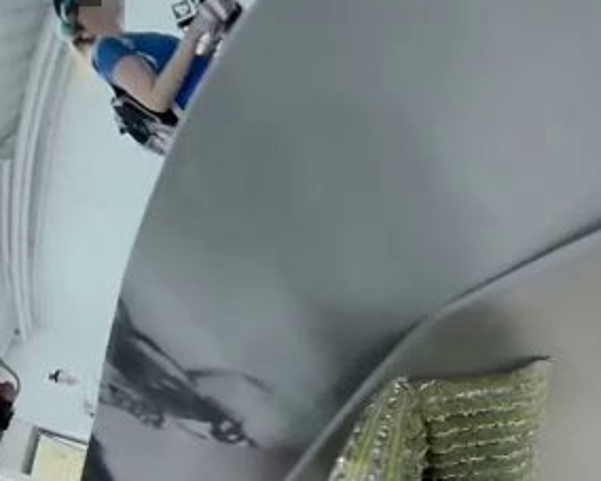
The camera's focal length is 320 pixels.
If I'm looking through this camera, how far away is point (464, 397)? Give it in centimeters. Depth: 8.8 centimeters.
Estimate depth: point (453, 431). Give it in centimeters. Somewhere near 8.5 centimeters.
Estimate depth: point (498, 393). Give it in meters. Roughly 0.086 meters from the viewpoint.
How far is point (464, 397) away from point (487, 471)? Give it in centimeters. Roughly 3.0 centimeters.
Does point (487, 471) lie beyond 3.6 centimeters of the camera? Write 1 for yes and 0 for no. 1
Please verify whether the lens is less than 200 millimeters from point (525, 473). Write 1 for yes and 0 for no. 1
